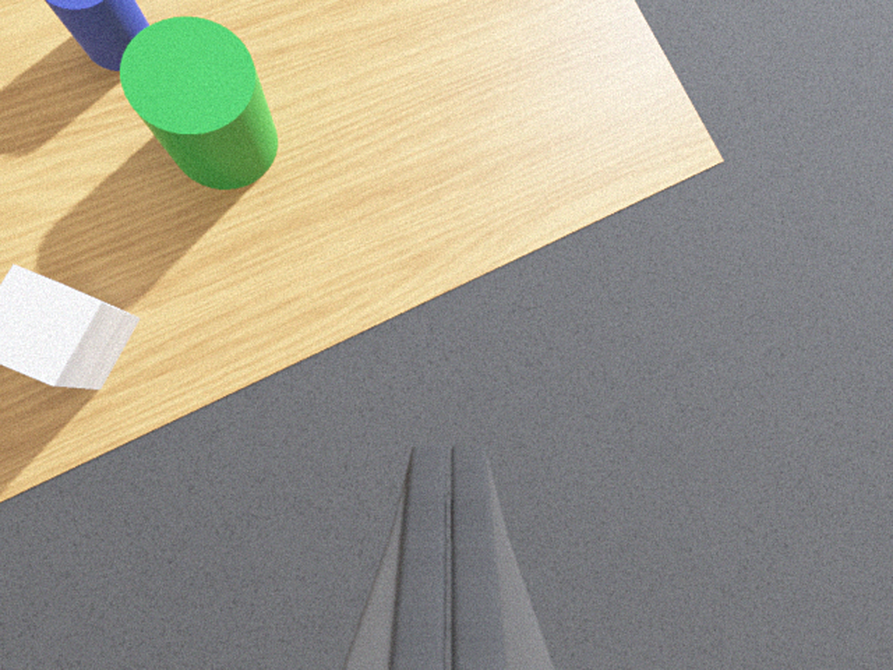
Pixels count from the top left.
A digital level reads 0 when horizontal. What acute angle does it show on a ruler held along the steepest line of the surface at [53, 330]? 0°.
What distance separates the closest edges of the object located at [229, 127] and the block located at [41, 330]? 3 in.
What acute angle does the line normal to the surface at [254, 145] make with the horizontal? 0°.
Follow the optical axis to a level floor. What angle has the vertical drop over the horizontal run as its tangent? 78°.
